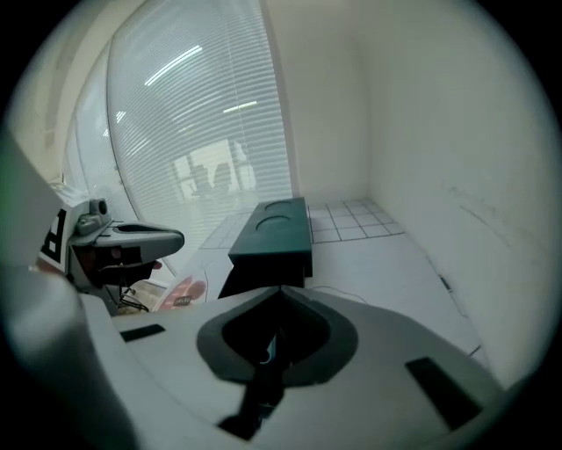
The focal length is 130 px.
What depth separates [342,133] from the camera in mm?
364

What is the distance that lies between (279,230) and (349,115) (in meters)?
0.43

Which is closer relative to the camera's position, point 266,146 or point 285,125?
point 285,125

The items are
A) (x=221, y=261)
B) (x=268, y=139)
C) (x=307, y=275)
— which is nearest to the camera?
(x=307, y=275)

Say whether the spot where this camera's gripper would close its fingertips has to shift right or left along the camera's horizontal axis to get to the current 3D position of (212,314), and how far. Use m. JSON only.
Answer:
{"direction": "left", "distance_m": 0.030}

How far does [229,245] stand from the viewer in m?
0.36

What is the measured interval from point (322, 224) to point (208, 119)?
0.57 metres

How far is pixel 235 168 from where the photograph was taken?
48.7cm

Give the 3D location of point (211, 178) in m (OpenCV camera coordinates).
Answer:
(-0.301, -0.192, 0.516)

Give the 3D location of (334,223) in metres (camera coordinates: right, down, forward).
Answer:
(0.153, 0.001, 0.367)

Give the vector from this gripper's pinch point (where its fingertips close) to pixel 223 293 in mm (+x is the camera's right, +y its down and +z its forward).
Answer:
(-81, 54, 72)

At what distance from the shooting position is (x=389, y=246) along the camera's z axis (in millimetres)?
246

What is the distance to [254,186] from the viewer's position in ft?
1.70

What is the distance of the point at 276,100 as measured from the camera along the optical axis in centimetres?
35.2

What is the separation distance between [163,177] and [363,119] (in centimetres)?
90.4

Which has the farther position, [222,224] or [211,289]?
[222,224]

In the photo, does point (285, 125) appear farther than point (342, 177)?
No

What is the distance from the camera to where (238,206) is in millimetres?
567

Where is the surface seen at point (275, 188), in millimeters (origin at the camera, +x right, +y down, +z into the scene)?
(-23, -138, 511)

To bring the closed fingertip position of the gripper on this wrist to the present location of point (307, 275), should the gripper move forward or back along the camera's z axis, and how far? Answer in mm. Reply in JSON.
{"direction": "forward", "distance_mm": 125}

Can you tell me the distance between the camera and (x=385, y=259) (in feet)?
0.73

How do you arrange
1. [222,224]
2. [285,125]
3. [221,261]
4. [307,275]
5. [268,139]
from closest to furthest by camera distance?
[307,275] < [221,261] < [285,125] < [268,139] < [222,224]

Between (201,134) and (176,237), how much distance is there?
0.51 meters

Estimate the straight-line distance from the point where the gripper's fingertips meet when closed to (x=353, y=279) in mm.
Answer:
175

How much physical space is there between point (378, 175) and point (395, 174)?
8.5 centimetres

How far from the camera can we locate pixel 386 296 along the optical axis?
0.16m

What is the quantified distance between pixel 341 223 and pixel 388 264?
6.85 inches
